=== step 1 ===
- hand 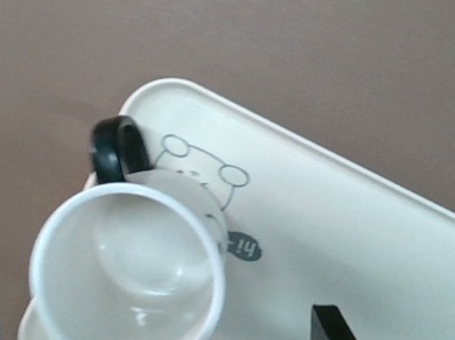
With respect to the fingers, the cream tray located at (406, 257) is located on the right.
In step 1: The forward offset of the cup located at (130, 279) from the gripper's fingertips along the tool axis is 17.5 centimeters.
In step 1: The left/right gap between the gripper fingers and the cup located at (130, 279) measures 3.0 centimeters to the left.
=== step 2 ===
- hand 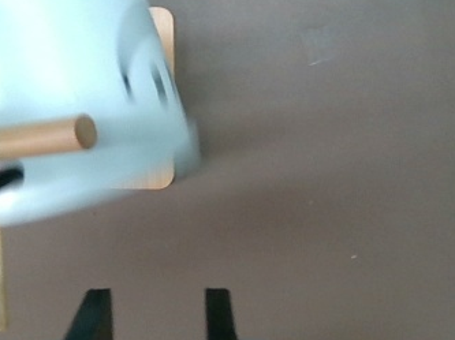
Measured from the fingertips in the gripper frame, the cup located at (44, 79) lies 3.8 centimeters to the left, 7.4 centimeters up and 1.5 centimeters forward.
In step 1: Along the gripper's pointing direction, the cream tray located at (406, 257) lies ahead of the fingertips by 15.6 centimeters.
